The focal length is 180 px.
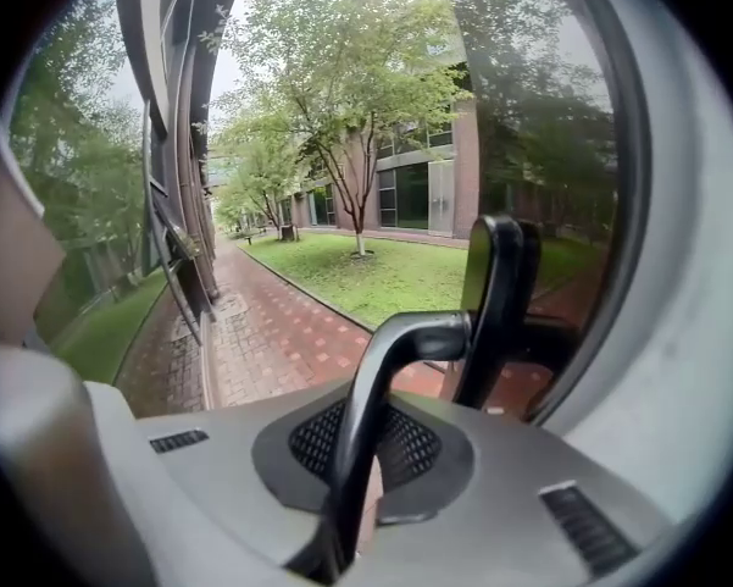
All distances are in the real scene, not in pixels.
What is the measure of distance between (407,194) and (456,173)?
78.68 inches

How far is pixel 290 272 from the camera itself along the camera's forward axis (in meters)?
3.755

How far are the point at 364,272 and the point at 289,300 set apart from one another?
1402 millimetres

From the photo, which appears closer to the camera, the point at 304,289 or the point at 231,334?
the point at 231,334

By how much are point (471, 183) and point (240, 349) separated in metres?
6.562

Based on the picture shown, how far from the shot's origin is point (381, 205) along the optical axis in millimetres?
7307

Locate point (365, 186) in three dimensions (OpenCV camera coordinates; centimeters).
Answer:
(-3.1, -244.5, 376.5)

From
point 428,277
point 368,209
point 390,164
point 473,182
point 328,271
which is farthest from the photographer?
point 368,209

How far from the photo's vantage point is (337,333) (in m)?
1.910

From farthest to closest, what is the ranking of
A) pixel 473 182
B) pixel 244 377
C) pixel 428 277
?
pixel 473 182, pixel 428 277, pixel 244 377

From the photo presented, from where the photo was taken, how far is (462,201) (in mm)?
4905

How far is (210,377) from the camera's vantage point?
128.9 cm

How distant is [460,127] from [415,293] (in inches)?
216.79

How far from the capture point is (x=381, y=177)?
6.695 metres

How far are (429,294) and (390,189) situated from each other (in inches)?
234.50

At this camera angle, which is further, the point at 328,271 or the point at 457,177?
the point at 457,177

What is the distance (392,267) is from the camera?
3418 millimetres

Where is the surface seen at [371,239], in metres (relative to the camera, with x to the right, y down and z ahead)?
(0.166, -1.836, 6.052)

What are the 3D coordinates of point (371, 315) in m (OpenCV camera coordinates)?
(0.057, 0.258, 2.121)

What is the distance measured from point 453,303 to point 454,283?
0.602 meters

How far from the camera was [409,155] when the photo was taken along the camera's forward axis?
5.438 metres

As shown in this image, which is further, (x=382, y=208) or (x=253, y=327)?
(x=382, y=208)

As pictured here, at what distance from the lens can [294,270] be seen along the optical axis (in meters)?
3.861
